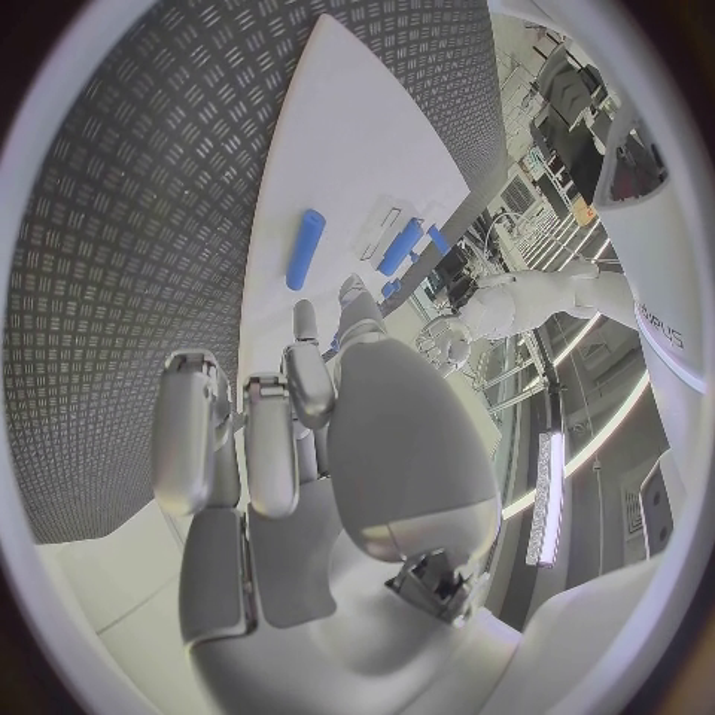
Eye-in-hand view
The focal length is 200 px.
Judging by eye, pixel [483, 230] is 66 centimeters from the camera.
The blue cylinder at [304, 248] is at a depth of 12 centimeters.
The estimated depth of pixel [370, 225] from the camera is 17 centimeters.
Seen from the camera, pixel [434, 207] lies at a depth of 24 centimeters.
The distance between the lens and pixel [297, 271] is 13 centimeters.
